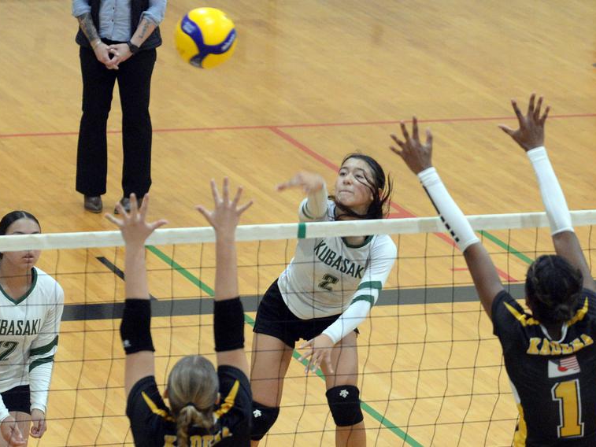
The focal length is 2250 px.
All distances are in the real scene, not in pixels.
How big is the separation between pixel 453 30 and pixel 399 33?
2.56 feet

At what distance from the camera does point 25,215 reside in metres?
10.5

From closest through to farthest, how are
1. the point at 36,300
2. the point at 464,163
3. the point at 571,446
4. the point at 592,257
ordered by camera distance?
the point at 571,446 < the point at 36,300 < the point at 592,257 < the point at 464,163

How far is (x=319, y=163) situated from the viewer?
20.2 meters

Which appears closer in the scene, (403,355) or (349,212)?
(349,212)

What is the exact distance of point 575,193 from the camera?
19298mm

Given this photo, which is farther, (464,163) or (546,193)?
(464,163)

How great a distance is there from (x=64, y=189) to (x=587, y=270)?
1101cm

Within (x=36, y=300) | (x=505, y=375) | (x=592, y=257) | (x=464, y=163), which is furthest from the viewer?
(x=464, y=163)

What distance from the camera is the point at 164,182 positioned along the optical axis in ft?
63.3

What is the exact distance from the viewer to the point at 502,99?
23.9 meters

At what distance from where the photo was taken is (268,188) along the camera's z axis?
19.1 meters

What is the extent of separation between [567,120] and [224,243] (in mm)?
15386

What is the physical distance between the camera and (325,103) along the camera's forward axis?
2340 cm

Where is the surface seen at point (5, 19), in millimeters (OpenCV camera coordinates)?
(-3639, -2539, 27943)

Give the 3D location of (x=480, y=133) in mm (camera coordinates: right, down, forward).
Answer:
(1796, -887, 22095)

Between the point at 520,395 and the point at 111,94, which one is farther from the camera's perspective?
the point at 111,94

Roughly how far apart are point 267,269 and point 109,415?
4.03 metres

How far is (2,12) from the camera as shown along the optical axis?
93.6 feet

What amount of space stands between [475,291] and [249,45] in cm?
1159

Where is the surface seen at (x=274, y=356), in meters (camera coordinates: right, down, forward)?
(-0.12, 0.66, 11.14)

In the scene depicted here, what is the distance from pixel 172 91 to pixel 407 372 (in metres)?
10.2

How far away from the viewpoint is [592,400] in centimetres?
778
